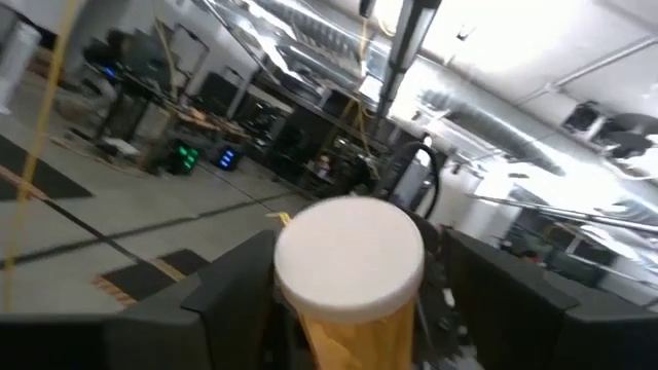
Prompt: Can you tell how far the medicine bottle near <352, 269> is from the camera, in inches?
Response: Approx. 3.5 in.

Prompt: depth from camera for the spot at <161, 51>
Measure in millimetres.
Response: Approx. 3723 mm.

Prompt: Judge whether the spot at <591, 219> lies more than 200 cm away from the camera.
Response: Yes.

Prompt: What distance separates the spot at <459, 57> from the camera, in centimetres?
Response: Approx. 397.0 cm.

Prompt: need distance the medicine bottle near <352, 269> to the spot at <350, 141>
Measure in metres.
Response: Approx. 5.729 m.

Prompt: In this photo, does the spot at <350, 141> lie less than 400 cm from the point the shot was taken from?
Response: No.

